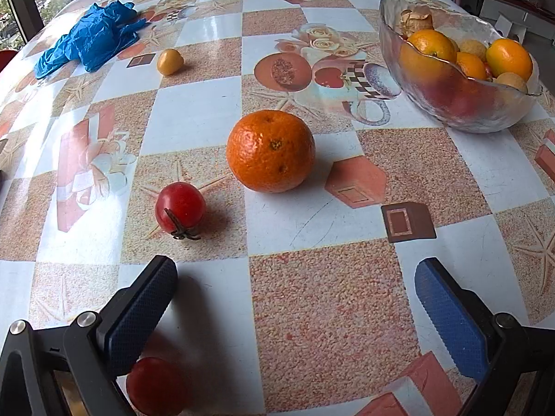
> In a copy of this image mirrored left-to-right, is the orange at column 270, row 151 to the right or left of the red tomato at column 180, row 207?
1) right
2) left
2)
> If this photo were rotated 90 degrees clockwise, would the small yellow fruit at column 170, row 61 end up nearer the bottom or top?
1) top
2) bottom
1)
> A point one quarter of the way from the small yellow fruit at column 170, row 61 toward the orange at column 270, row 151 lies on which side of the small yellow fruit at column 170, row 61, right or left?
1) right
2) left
1)
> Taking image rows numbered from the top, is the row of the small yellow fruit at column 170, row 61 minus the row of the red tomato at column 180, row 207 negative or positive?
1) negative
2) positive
1)
